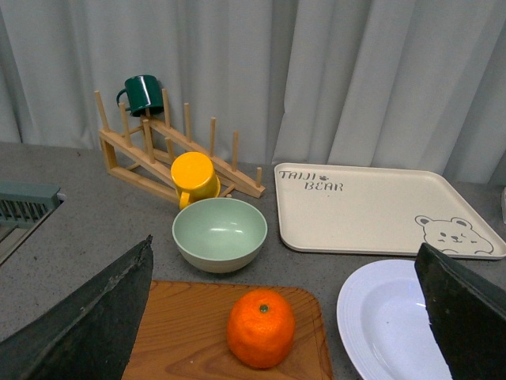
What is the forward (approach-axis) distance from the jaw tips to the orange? 122 millimetres
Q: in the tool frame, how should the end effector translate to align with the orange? 2 millimetres left and 199 millimetres down
